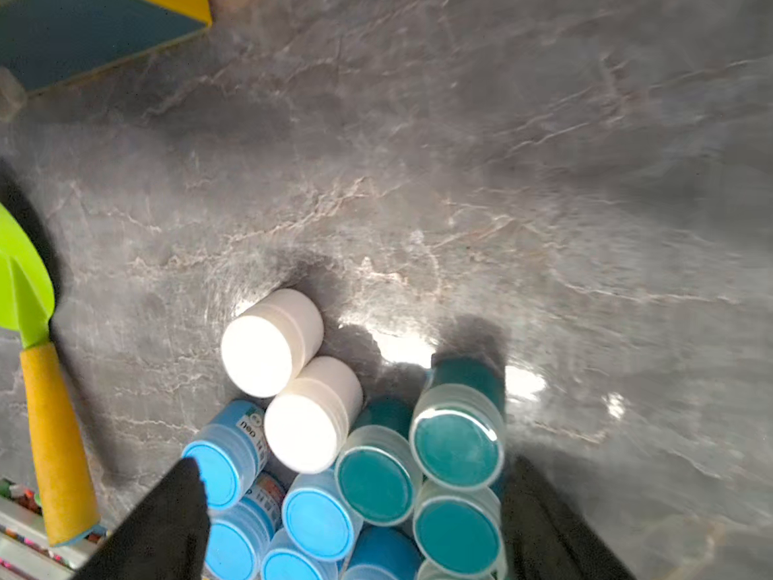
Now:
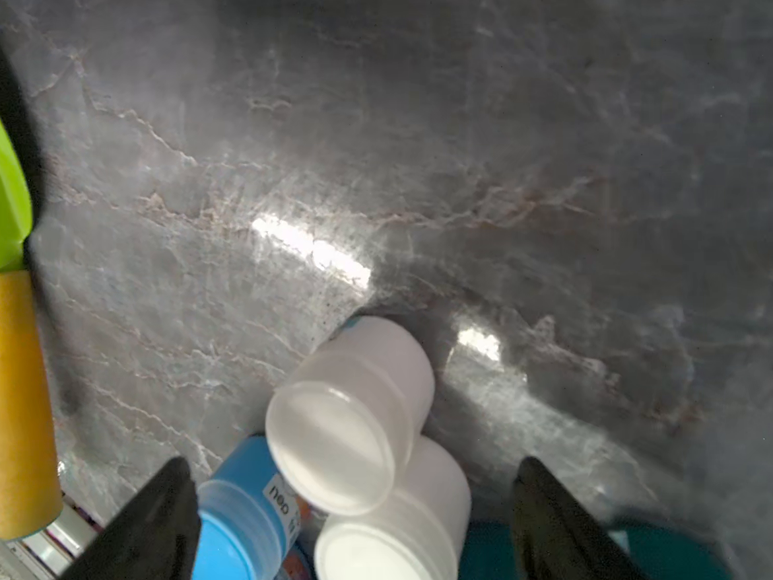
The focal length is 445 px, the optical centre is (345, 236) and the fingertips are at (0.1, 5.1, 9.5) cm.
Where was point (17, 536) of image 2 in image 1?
[70, 538]
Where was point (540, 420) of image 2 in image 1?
[381, 320]
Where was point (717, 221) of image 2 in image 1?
[419, 183]
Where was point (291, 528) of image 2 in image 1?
[258, 446]
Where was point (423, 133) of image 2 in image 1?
[280, 177]
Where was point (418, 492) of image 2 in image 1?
[318, 378]
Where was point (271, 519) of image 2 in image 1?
[244, 440]
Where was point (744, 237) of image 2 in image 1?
[431, 187]
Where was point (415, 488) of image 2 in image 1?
[317, 377]
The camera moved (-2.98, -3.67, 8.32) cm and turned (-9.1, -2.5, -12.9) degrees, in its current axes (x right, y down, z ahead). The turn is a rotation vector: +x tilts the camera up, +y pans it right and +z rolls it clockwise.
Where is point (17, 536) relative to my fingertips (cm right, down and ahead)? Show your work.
Same point in image 1: (70, 538)
Lens distortion: small
With the camera's turn undone = (70, 538) rotated by (9.1, 2.5, 12.9) degrees = (69, 381)
Parallax in y = 381 - 536 = -155 px
Pixels from centre = 381 - 236 = 145 px
Depth = (focal length * move down - pixels from centre * move ahead) / parallax = (445 * (-3.67) - 145 * 8.32) / (-155) = (-1633.15 - 1206.4) / (-155) = -2839.55 / (-155) = 18.3 cm
Right of the camera ~ -13.6 cm
Down from the camera ~ 11.6 cm
From the fingertips = (right, down, depth) - fingertips = (-13.6, 11.6, 18.3) - (0.1, 5.1, 9.5) = (-13.7, 6.5, 8.8) cm
Between the fingers? no
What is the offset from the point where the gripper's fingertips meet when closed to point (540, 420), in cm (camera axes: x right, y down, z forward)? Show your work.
Same point in image 1: (381, 320)
Lens distortion: small
With the camera's turn undone = (381, 320) rotated by (9.1, 2.5, 12.9) degrees = (388, 257)
Parallax in y = 257 - 420 = -163 px
Pixels from centre = 257 - 236 = 21 px
Depth = (focal length * move down - pixels from centre * move ahead) / parallax = (445 * (-3.67) - 21 * 8.32) / (-163) = (-1633.15 - 174.72) / (-163) = -1807.87 / (-163) = 11.1 cm
Right of the camera ~ 4.8 cm
Down from the camera ~ 4.3 cm
From the fingertips = (right, down, depth) - fingertips = (4.8, 4.3, 11.1) - (0.1, 5.1, 9.5) = (4.7, -0.8, 1.6) cm
Between the fingers? no
